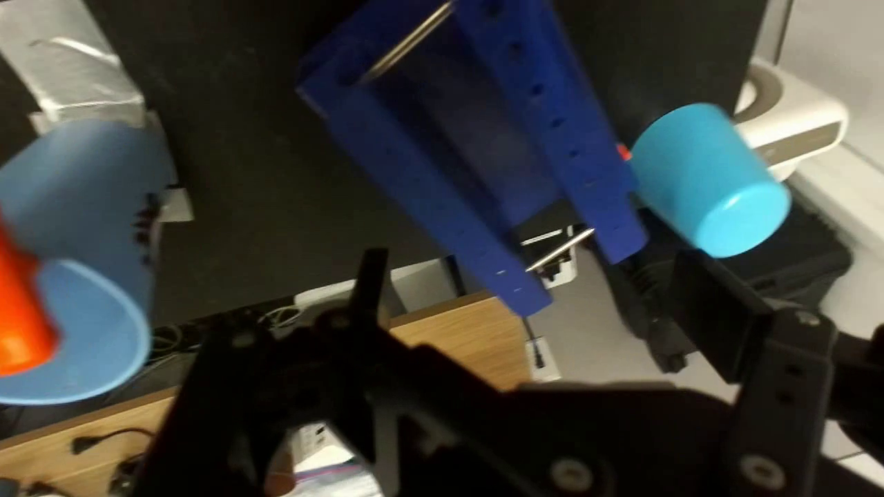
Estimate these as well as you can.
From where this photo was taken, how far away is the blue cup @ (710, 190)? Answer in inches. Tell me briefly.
Approximately 11.9 inches.
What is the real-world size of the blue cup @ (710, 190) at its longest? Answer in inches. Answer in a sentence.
It's 4.0 inches long.
